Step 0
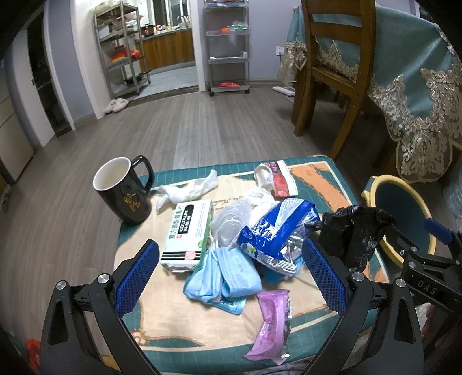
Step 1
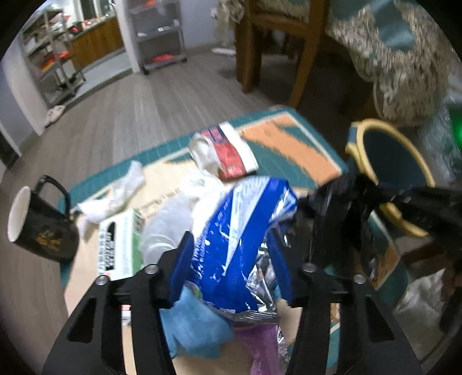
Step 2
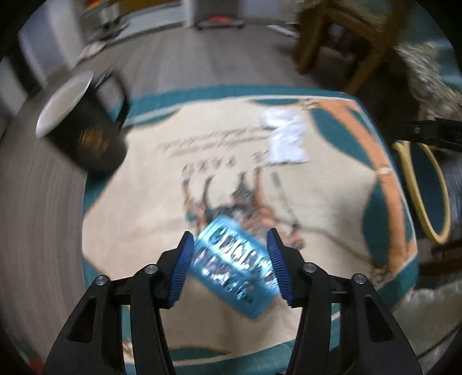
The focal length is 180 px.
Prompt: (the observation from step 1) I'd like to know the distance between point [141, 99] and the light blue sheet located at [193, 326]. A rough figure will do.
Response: approx. 105 cm

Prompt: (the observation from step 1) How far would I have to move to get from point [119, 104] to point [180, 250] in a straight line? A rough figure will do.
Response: approx. 112 cm

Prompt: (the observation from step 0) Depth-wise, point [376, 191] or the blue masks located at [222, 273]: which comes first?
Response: the blue masks located at [222, 273]

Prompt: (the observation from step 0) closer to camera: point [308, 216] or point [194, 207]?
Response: point [308, 216]

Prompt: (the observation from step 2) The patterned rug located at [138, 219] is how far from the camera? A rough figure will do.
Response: approx. 18 cm

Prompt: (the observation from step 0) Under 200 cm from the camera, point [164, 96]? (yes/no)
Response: yes

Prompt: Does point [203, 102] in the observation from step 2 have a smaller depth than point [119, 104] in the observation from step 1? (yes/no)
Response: yes

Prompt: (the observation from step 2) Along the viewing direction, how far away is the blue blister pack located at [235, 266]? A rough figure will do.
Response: approx. 16 cm

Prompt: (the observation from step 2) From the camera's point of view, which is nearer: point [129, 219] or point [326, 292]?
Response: point [326, 292]

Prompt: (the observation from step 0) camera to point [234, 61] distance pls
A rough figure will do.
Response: approx. 113 cm

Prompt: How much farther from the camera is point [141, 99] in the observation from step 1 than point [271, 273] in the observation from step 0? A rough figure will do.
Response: 58 cm

